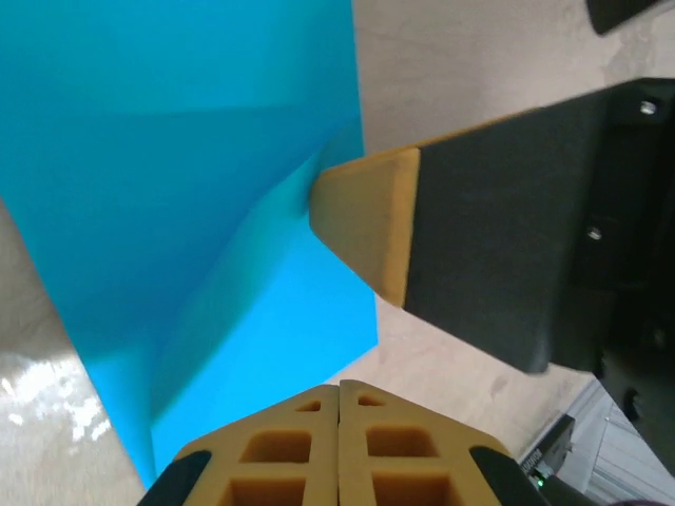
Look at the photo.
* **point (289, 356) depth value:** 0.14 m
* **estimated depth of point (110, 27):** 0.08 m
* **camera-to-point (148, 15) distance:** 0.09 m
